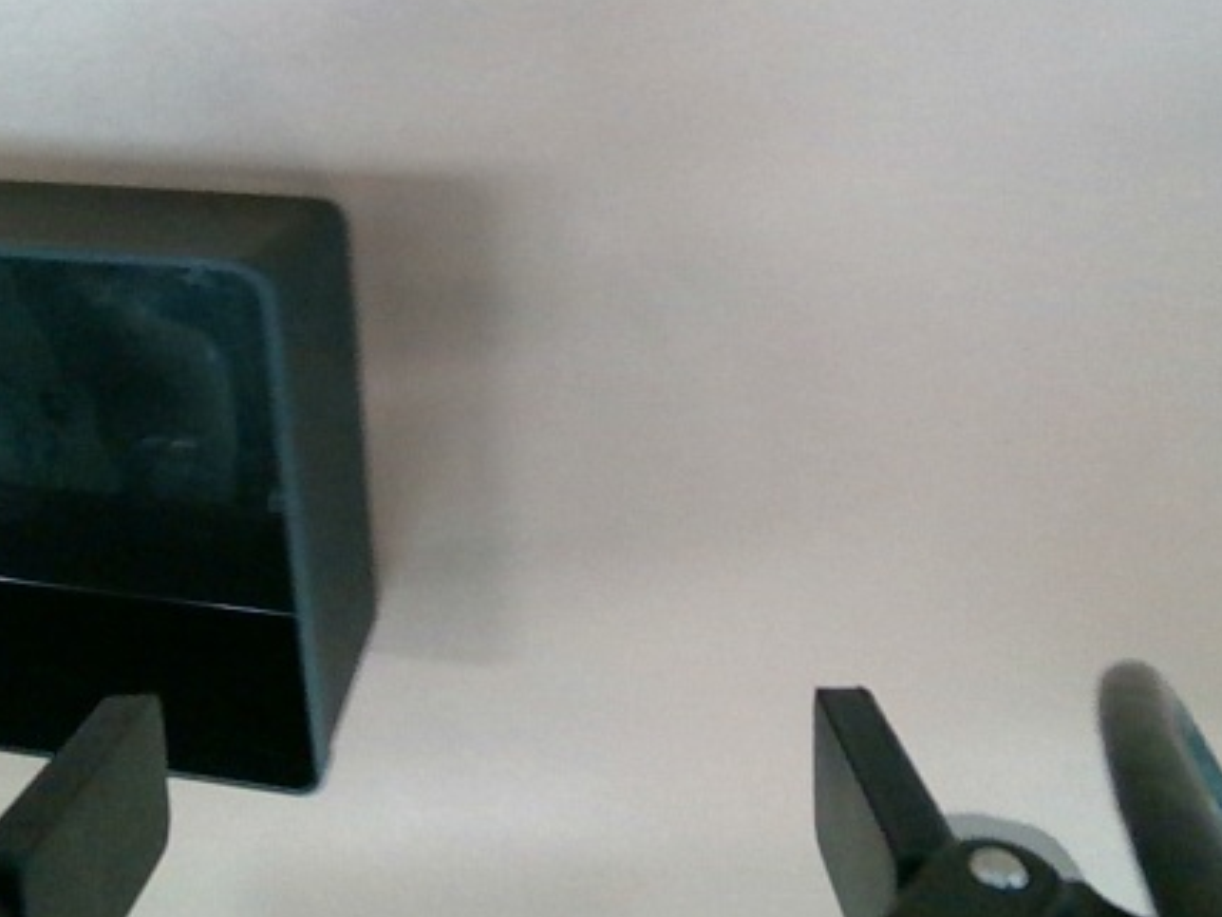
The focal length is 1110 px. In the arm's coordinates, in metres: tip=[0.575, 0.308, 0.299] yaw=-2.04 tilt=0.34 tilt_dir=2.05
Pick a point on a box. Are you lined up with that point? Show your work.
Box: pixel (329, 445)
Going straight down, the gripper lands at: (683, 167)
Gap right in the image ~ -0.130 m
Gap up in the image ~ -0.100 m
Image right, in the arm's axes = (cos(yaw), sin(yaw)) = (cos(-2.04), sin(-2.04)) = (-0.452, -0.892)
Image up, in the arm's axes = (-sin(yaw), cos(yaw)) = (0.892, -0.452)
Move = gap right * image right + gap up * image up = -0.130 * (-0.452, -0.892) + (-0.100) * (0.892, -0.452) = (-0.030, 0.161) m
Goal = tip + move = (0.575, 0.308) + (-0.030, 0.161) = (0.545, 0.469) m
Length of the move = sqrt((-0.030)**2 + 0.161**2) = 0.164 m
Lined up (within 0.02 m)? 0.164 >= 0.02, so no
